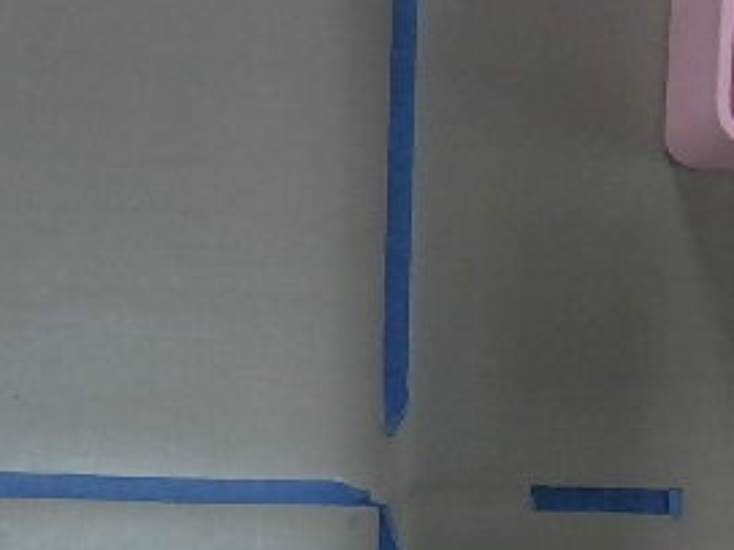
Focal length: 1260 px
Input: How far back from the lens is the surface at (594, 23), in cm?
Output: 51
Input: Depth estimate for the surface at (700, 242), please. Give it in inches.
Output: 20
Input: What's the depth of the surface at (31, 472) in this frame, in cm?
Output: 50
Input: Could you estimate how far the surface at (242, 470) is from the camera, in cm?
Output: 50
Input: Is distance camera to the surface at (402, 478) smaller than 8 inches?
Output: No
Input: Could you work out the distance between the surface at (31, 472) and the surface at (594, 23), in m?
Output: 0.29
